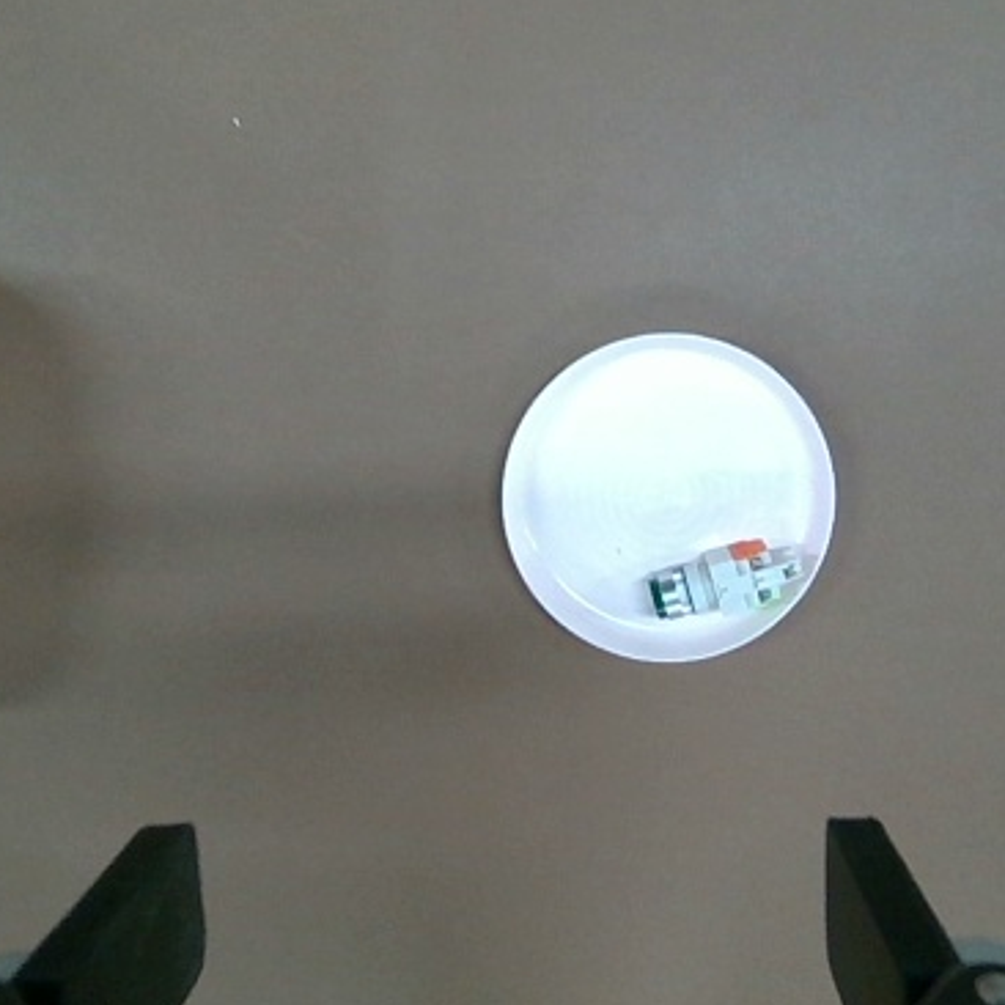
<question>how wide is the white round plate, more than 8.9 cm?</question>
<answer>Yes.</answer>
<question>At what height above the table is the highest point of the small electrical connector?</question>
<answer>Approx. 3 cm.</answer>
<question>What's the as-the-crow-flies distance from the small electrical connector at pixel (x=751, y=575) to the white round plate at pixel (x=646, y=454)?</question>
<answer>Approx. 9 cm.</answer>
